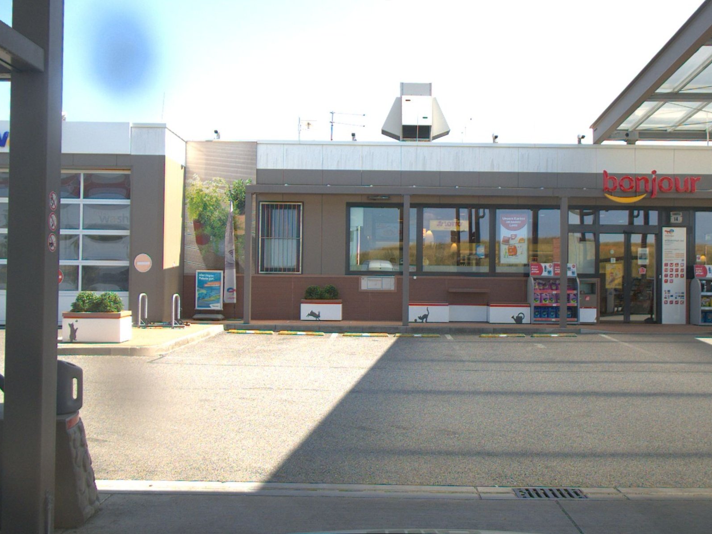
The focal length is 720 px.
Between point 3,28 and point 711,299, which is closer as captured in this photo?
point 3,28

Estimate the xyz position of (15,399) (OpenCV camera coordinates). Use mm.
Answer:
(-1982, 734, 4274)

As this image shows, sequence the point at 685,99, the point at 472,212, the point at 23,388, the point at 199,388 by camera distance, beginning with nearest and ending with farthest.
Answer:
1. the point at 23,388
2. the point at 199,388
3. the point at 685,99
4. the point at 472,212

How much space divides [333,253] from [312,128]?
393cm

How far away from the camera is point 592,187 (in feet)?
59.5

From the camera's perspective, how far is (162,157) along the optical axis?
16695 millimetres

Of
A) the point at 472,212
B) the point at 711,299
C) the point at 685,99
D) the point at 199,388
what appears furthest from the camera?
the point at 472,212

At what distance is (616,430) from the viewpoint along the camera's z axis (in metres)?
6.84

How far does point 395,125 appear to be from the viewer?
20901 mm

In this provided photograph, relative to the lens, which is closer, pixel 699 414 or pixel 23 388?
pixel 23 388

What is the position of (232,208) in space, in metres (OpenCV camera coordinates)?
(-3.11, -1.40, 18.19)

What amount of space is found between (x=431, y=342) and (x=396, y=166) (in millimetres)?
5523

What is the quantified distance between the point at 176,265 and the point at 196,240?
3.11ft

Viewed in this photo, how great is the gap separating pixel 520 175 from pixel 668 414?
11346mm

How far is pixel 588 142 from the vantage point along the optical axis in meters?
18.1

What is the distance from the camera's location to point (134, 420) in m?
7.22

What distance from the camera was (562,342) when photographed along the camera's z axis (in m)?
14.3

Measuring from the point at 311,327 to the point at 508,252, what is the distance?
561cm

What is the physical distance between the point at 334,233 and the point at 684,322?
913 cm

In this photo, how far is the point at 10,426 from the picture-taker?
383 centimetres

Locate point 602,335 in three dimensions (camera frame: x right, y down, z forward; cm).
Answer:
(540, 143, 1554)

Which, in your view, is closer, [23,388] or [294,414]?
[23,388]

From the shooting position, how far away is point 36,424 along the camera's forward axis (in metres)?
3.83
